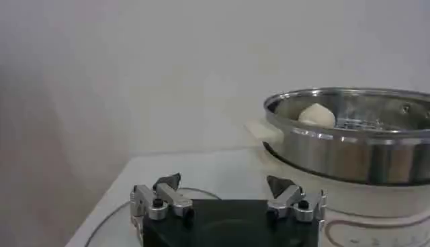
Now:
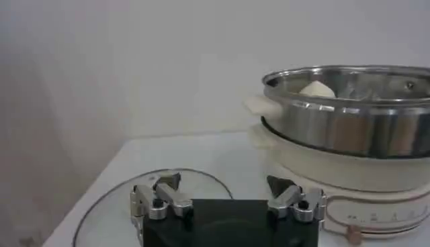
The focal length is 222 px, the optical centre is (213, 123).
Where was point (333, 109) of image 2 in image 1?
[332, 137]
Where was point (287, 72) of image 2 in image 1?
[287, 95]
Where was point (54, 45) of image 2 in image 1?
[62, 66]
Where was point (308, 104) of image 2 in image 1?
[307, 131]
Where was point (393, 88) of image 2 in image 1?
[391, 109]
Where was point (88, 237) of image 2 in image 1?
out of view
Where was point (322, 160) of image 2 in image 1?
[323, 185]
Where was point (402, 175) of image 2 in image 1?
[401, 201]
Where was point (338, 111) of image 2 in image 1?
[336, 139]
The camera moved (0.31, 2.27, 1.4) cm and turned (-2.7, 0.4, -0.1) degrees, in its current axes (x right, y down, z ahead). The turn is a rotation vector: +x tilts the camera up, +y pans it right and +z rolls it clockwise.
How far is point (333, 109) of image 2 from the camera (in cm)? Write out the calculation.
In image 1: (332, 137)
Lens distortion: small
Corrected for the turn = (332, 137) rotated by (2.7, -0.4, 0.1) degrees = (330, 127)
Disparity in y = 127 - 109 = 18 px
Pixels from centre = 127 - 123 = 4 px
Depth = (focal length * move down - pixels from centre * move ahead) / disparity = (222 * 2.27 - 4 * 1.4) / 18 = (503.94 - 5.6) / 18 = 498.34 / 18 = 27.7 cm
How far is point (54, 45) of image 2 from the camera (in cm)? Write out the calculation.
In image 1: (62, 66)
Lens distortion: small
Corrected for the turn = (62, 66) rotated by (2.7, -0.4, 0.1) degrees = (58, 54)
Disparity in y = 54 - 45 = 9 px, too small to triangulate
Estimated depth: about 65.1 cm
